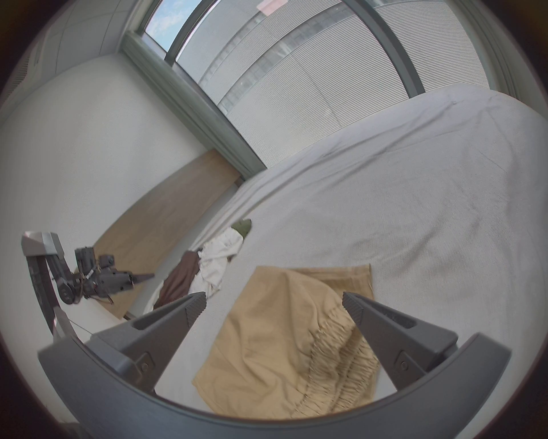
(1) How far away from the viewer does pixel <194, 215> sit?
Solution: about 1.018 m
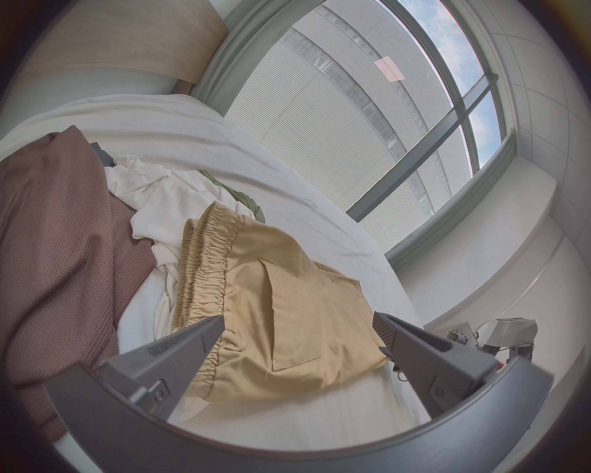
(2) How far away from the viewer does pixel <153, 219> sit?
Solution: about 0.136 m
